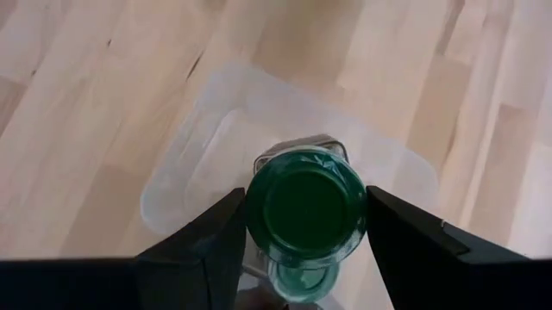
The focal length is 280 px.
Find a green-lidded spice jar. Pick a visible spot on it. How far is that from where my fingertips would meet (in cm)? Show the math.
Where the fingertips would meet: pixel (303, 203), depth ~ 10.9 cm
Green-lidded spice jar: pixel (305, 197), depth ~ 9.5 cm
Forward = object depth - fingertip depth = 9.5 - 10.9 = -1.4 cm
Right of the fingertips ~ -0.1 cm
Down from the fingertips ~ -0.4 cm
Total distance = sqrt(forward**2 + right**2 + down**2) = sqrt((-1.4)**2 + (-0.1)**2 + (-0.4)**2) = 1.5 cm
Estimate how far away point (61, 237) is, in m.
0.256
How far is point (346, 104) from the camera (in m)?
0.302
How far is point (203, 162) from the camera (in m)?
0.278
